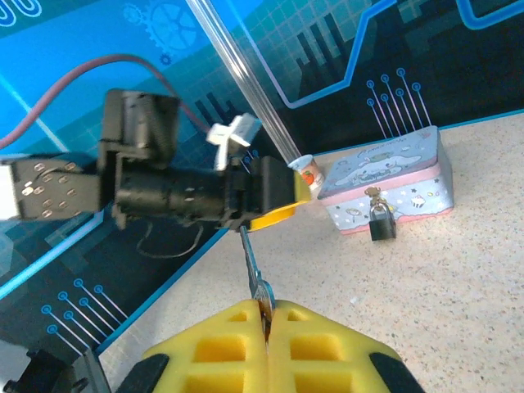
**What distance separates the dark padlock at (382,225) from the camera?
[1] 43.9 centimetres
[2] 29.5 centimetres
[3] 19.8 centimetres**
[1] 43.9 centimetres

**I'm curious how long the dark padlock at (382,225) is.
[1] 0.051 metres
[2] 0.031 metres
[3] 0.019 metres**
[1] 0.051 metres

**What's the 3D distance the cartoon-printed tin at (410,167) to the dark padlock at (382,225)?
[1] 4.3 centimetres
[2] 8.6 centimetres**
[2] 8.6 centimetres

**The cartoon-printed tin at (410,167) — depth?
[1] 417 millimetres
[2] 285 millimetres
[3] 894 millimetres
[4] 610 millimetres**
[1] 417 millimetres

